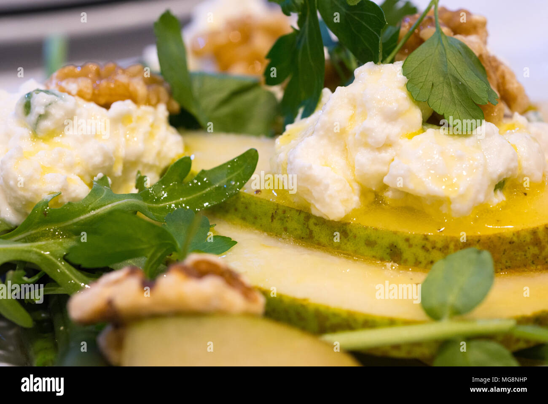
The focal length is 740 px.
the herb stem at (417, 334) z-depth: 13.8 cm
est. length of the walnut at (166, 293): 3.4 cm
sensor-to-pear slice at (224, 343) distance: 13.8 cm
